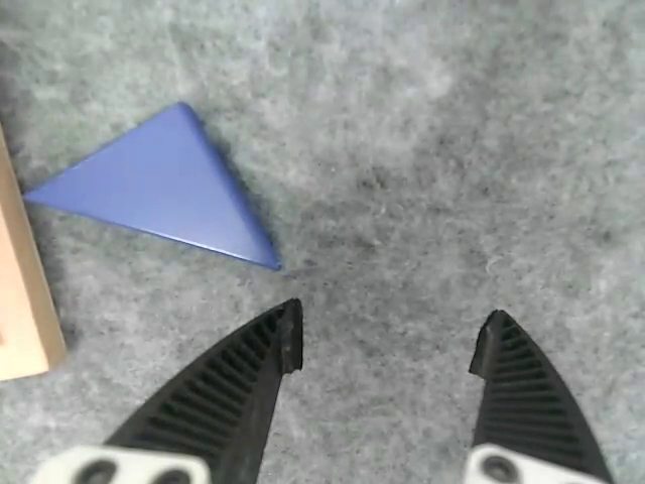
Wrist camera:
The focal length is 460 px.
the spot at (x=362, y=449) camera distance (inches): 5
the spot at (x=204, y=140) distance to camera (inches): 5
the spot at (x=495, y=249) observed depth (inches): 5
